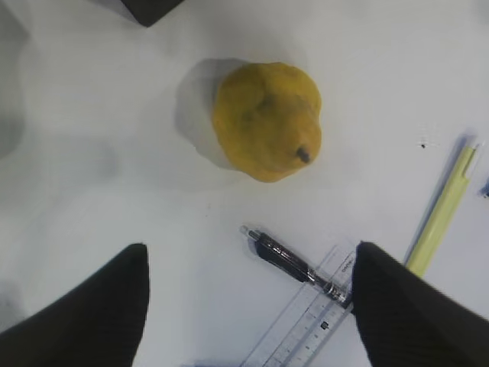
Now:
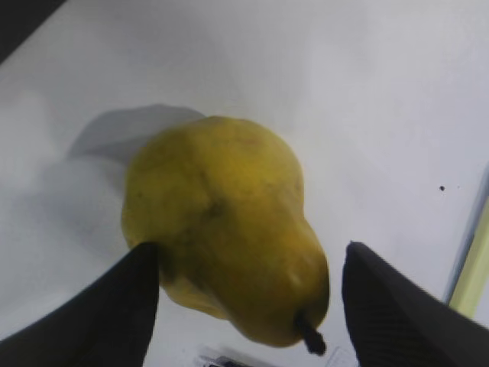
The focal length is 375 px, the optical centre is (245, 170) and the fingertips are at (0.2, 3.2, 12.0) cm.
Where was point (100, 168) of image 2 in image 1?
[197, 91]
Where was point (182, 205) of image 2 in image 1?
[249, 98]
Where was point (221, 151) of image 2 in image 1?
[274, 73]
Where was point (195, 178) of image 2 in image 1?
[258, 84]
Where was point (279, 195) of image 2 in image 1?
[303, 102]
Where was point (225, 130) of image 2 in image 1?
[278, 66]
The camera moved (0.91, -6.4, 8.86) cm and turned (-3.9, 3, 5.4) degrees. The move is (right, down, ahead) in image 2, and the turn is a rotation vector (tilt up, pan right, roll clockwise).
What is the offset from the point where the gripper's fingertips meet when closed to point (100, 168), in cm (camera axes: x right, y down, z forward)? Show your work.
In image 1: (197, 91)
Lens distortion: small
Corrected for the turn = (197, 91) rotated by (3.9, -3, -5.4) degrees = (167, 69)
Disparity in y = 69 − 168 = -99 px
Pixels from centre = 69 − 170 = -101 px
Depth = (focal length × move down − pixels from centre × move ahead) / disparity = (375 × (-6.4) − (-101) × 8.86) / (-99) = (-2400 − (-894.86)) / (-99) = -1505.14 / (-99) = 15.2 cm
Right of the camera = (x − centre x) × depth / focal length = (100 − 245) × 15.2 / 375 = -5.9 cm
Down from the camera = (y − centre y) × depth / focal length = (168 − 170) × 15.2 / 375 = -0.1 cm
Offset = (right, down, depth) − fingertips = (-5.9, -0.1, 15.2) − (0.2, 3.2, 12.0) = (-6.1, -3.3, 3.2) cm
Between the fingers? no
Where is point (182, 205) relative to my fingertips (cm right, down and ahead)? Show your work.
In image 1: (249, 98)
Lens distortion: small
Corrected for the turn = (249, 98) rotated by (3.9, -3, -5.4) degrees = (221, 72)
Disparity in y = 72 − 205 = -133 px
Pixels from centre = 72 − 170 = -98 px
Depth = (focal length × move down − pixels from centre × move ahead) / disparity = (375 × (-6.4) − (-98) × 8.86) / (-133) = (-2400 − (-868.28)) / (-133) = -1531.72 / (-133) = 11.5 cm
Right of the camera = (x − centre x) × depth / focal length = (182 − 245) × 11.5 / 375 = -1.9 cm
Down from the camera = (y − centre y) × depth / focal length = (205 − 170) × 11.5 / 375 = 1.1 cm
Offset = (right, down, depth) − fingertips = (-1.9, 1.1, 11.5) − (0.2, 3.2, 12.0) = (-2.1, -2.1, -0.5) cm
Between the fingers? no
